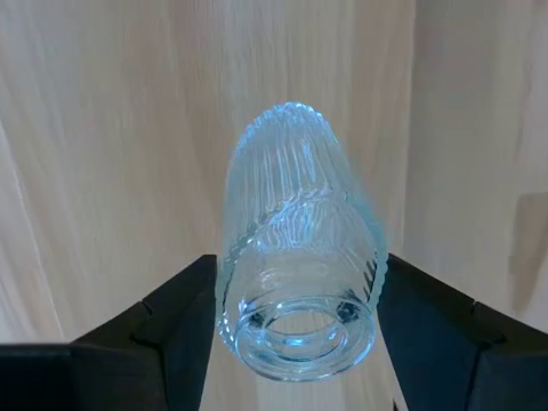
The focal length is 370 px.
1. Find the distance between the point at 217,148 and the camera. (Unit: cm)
Maybe 18.0 cm.
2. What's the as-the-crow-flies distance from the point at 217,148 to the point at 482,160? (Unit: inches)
It's about 6.6 in.
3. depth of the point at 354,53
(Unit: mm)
I'd say 169 mm.
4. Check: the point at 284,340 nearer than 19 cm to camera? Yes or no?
yes
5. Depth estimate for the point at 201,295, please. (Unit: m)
Somewhere near 0.082 m.
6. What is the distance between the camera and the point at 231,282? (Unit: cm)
Looks like 10.4 cm.
